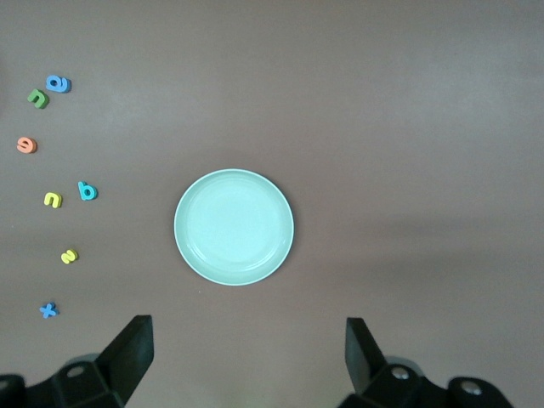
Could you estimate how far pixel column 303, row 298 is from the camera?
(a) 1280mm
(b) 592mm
(b) 592mm
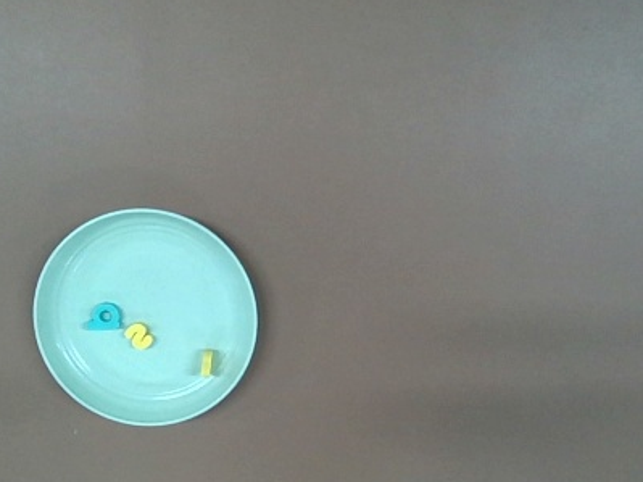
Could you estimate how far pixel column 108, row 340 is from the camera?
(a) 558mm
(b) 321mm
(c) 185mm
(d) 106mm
(a) 558mm
